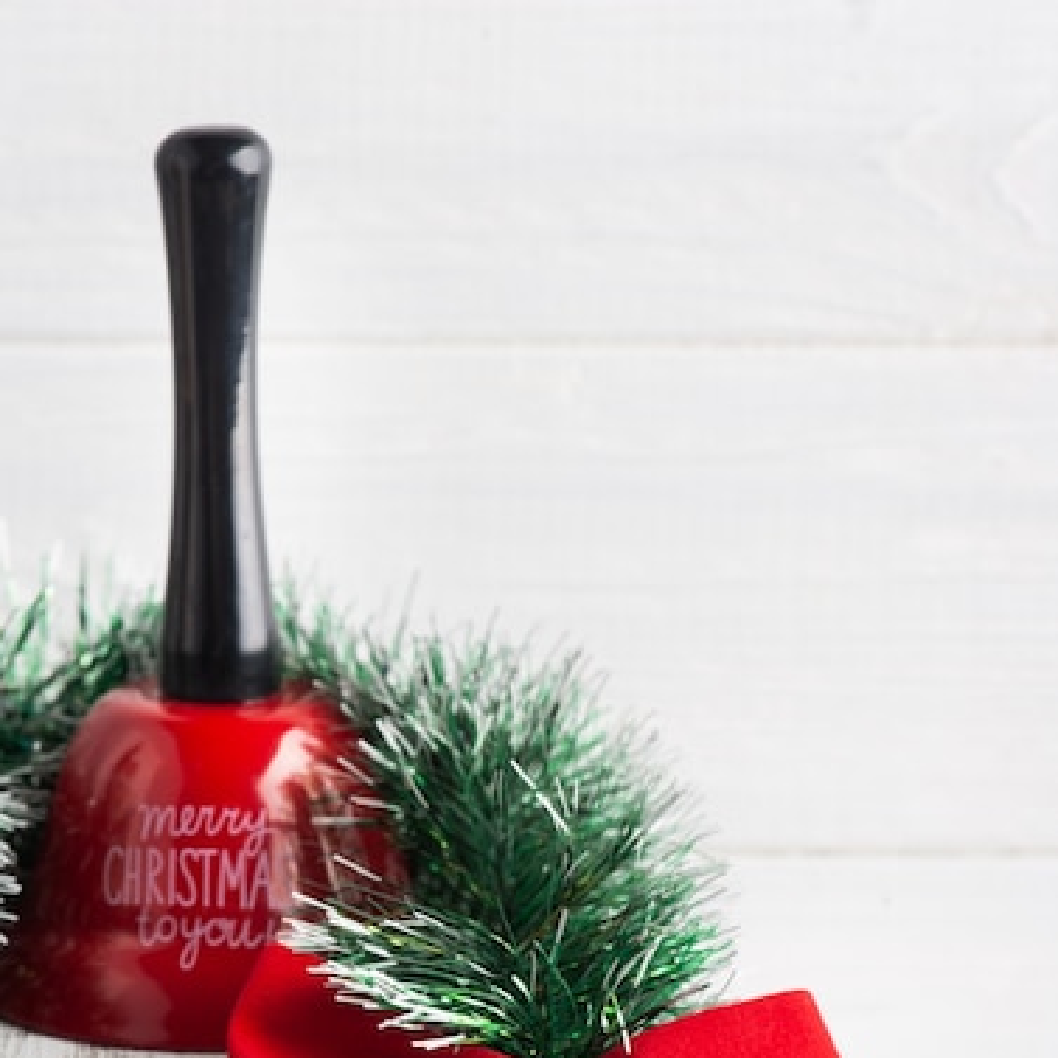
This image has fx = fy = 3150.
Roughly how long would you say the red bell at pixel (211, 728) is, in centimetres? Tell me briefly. 19.5 centimetres.
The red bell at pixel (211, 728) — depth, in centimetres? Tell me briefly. It's roughly 66.7 centimetres from the lens.
